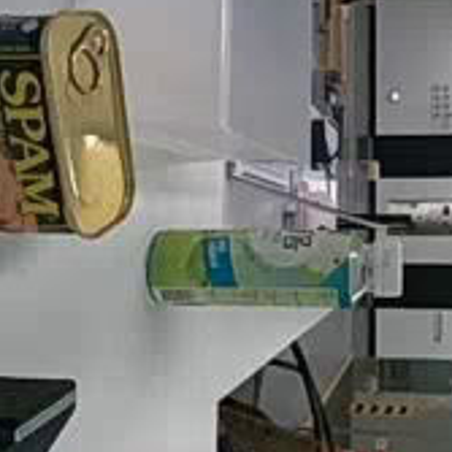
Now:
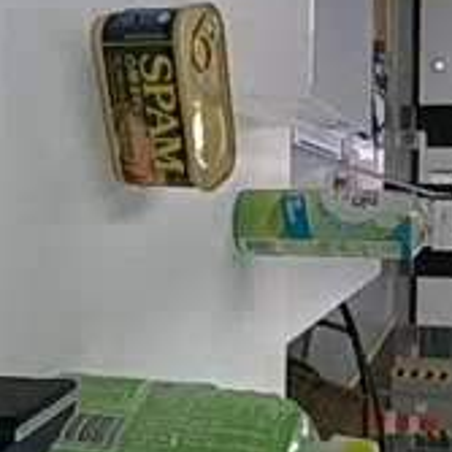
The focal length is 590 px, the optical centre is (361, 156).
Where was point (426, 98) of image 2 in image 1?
[382, 128]
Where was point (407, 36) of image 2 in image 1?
[363, 67]
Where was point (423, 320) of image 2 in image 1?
[382, 353]
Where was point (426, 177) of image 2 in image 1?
[383, 207]
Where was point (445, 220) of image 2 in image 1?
[387, 263]
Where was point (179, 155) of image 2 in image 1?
[53, 195]
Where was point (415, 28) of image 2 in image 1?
[371, 59]
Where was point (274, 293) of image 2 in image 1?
[201, 345]
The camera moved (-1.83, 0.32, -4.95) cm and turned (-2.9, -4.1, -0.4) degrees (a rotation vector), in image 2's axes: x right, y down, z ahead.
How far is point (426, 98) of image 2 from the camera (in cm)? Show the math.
In image 1: (382, 128)
Lens distortion: small
With the camera's turn undone = (382, 128) rotated by (2.9, 4.1, 0.4) degrees = (425, 98)
Shift in x = 425 - 426 = -1 px, too small to triangulate
Depth by eye ≈ 803.7 cm
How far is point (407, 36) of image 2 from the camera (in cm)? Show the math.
In image 1: (363, 67)
Lens distortion: small
With the camera's turn undone = (363, 67) rotated by (2.9, 4.1, 0.4) degrees = (406, 36)
Shift in x = 406 - 407 = -1 px, too small to triangulate
Depth by eye ≈ 802.4 cm
